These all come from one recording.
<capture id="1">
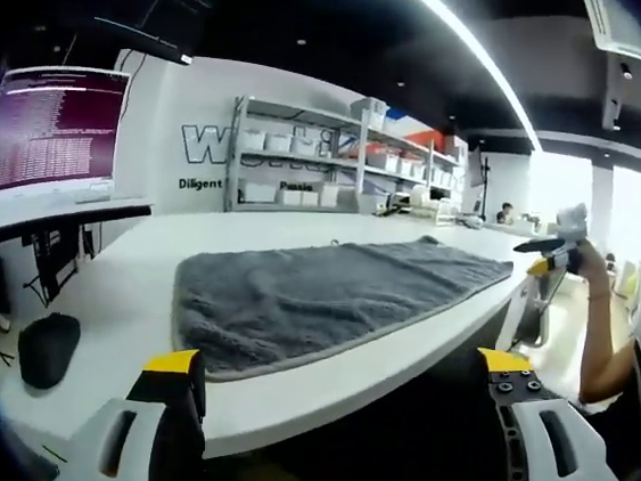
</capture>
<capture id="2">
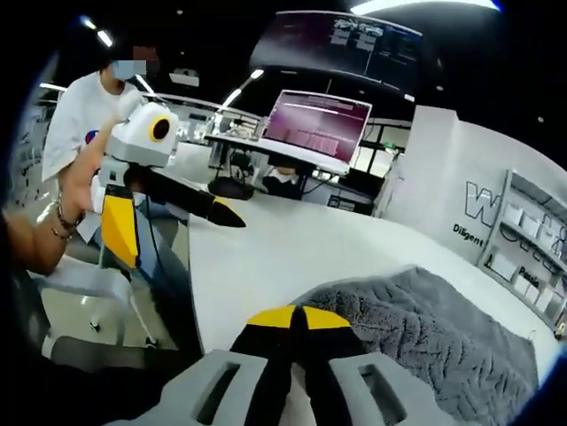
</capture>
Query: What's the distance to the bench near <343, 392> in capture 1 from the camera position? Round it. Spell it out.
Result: fifteen centimetres
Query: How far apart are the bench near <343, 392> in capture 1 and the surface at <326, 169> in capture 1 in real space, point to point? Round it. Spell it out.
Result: three hundred forty-three centimetres
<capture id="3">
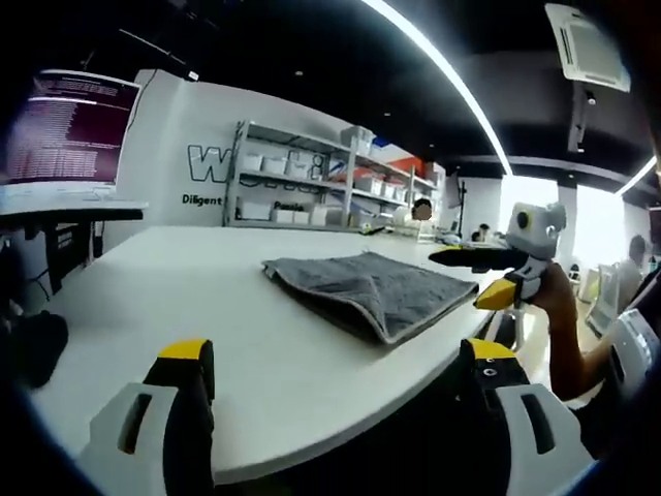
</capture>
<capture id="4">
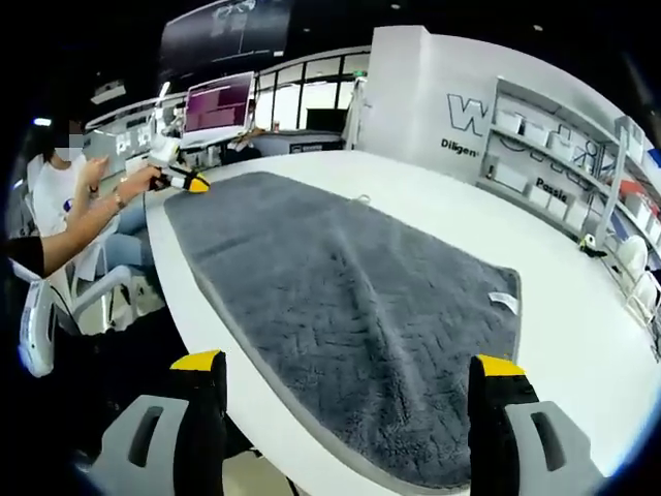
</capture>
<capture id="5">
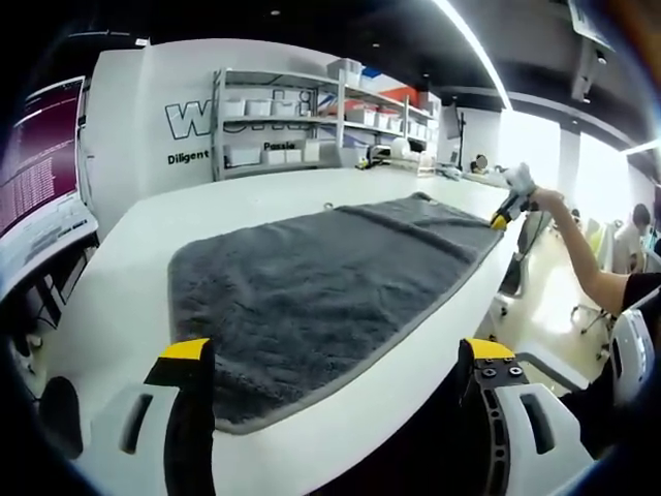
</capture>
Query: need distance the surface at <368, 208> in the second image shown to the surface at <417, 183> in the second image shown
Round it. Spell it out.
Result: eighty-five centimetres
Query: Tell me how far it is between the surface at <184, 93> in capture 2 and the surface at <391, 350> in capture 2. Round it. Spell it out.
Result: six hundred seventy-eight centimetres
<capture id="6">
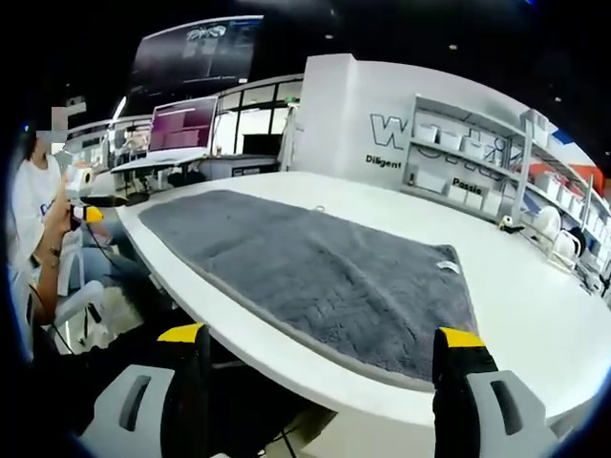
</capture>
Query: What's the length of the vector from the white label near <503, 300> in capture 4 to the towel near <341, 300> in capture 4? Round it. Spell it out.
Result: twenty-two centimetres
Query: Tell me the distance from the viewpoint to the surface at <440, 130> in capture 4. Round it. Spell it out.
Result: two hundred eighteen centimetres
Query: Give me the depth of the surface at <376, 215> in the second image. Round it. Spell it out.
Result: two hundred fifty-one centimetres
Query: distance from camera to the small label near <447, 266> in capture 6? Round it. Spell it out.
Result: thirty-one centimetres
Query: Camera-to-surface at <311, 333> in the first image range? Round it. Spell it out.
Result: twenty-one centimetres
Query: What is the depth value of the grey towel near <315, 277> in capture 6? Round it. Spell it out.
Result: twenty-five centimetres
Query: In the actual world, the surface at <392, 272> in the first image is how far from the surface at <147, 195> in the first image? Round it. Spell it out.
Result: two hundred seventy centimetres
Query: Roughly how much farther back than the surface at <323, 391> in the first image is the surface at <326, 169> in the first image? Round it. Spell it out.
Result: three hundred twenty-four centimetres
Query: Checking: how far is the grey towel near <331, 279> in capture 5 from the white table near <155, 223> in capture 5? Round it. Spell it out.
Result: fifty-two centimetres
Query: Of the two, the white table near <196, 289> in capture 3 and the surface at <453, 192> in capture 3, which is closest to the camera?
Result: the white table near <196, 289> in capture 3
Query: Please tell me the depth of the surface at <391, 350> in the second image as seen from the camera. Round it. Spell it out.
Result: ten centimetres
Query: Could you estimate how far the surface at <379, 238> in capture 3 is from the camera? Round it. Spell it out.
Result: one hundred forty-nine centimetres
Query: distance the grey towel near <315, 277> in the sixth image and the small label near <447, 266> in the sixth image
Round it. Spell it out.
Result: twenty-five centimetres
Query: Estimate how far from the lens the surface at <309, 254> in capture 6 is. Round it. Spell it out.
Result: thirty-one centimetres
